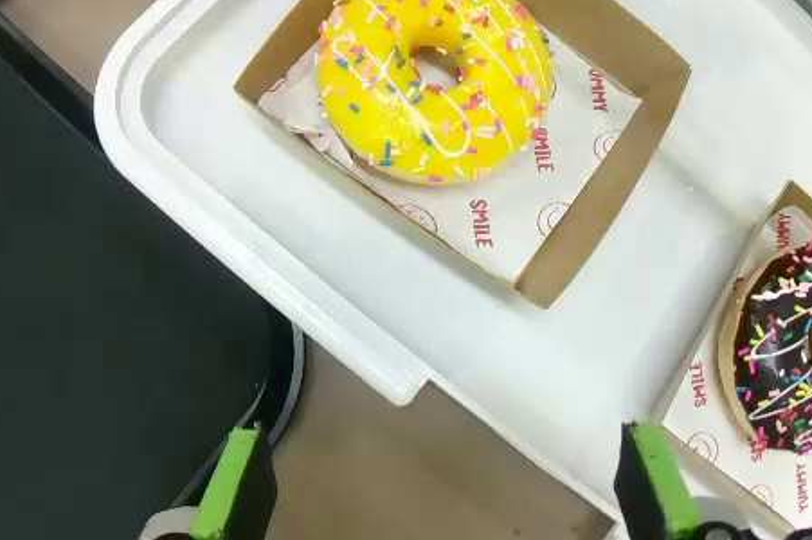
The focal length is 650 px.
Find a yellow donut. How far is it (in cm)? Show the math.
Location: (425, 134)
Edge pixels: (319, 72), (550, 72)
Apparent span = 550 − 319 = 231 px
Real span ≈ 8.9 cm
Depth = focal length × real span ÷ apparent span = 650 × 8.9 ÷ 231 = 25.0 cm
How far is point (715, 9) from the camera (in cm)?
30.4
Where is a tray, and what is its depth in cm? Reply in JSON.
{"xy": [553, 378], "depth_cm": 25.7}
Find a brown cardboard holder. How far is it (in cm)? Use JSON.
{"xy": [613, 40], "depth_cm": 27.0}
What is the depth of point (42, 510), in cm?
22.2
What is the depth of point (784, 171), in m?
0.293
